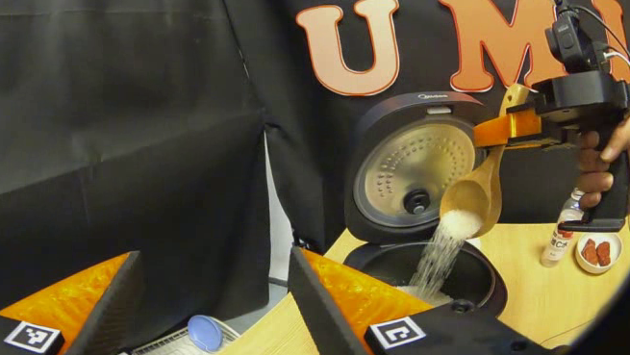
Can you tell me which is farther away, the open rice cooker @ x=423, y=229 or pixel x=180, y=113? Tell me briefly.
Probably pixel x=180, y=113.
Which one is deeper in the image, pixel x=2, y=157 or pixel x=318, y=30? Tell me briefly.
The more distant is pixel x=318, y=30.
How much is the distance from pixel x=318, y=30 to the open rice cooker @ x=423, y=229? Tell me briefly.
Around 73.1 centimeters, point to point.
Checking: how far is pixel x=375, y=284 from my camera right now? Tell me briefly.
Roughly 13.1 centimeters from the viewpoint.
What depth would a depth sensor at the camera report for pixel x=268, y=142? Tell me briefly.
Approximately 108.9 centimeters.
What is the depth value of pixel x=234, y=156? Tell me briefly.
It's roughly 92.7 centimeters from the lens.
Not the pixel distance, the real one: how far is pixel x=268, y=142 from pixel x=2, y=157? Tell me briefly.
I'd say 85.5 centimeters.
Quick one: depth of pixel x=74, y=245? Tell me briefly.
Depth: 48.1 centimeters.
